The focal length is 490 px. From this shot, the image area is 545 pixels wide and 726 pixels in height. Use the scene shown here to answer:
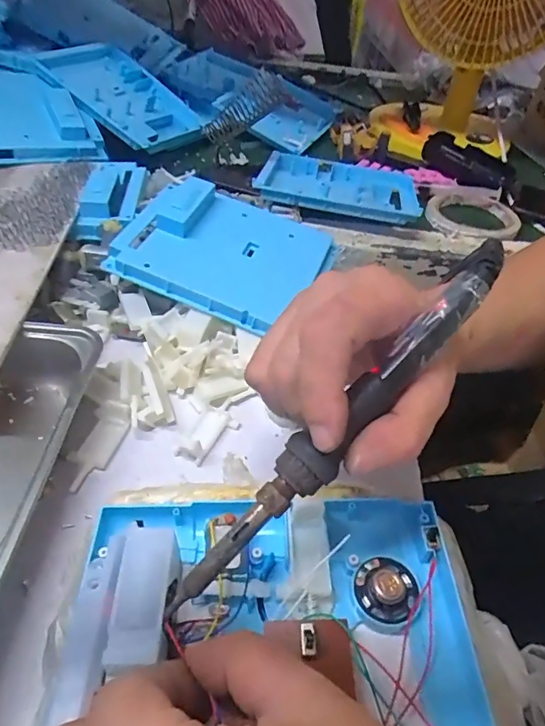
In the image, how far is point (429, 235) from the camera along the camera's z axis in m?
0.491

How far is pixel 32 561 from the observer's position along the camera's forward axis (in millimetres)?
251

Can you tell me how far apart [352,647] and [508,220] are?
48.5 centimetres

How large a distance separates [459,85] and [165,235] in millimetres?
503

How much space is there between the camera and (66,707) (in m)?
0.176

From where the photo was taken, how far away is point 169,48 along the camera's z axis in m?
0.714

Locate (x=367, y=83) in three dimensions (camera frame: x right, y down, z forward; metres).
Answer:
(0.163, -0.478, 0.839)

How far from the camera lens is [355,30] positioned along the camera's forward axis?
2.106 m

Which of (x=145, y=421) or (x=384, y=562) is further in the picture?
(x=145, y=421)

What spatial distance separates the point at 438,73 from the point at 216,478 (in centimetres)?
79.1

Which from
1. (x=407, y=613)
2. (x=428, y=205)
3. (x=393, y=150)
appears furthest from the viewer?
(x=393, y=150)

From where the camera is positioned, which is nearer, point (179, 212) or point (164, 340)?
point (164, 340)

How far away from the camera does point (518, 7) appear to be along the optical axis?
0.539m

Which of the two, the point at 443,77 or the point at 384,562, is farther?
the point at 443,77

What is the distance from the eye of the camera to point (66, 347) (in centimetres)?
30.9

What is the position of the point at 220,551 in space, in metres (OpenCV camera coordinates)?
(-0.019, 0.070, 0.182)

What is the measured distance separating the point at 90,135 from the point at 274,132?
23.0 centimetres

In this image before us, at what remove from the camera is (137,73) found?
597 mm

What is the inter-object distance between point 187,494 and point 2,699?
0.386 feet

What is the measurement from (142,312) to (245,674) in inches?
10.22

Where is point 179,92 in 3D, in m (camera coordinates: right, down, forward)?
(-0.126, -0.364, 0.660)

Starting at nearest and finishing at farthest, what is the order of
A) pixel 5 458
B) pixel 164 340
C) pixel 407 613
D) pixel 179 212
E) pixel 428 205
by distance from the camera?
1. pixel 407 613
2. pixel 5 458
3. pixel 164 340
4. pixel 179 212
5. pixel 428 205

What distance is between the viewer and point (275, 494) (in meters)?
0.185
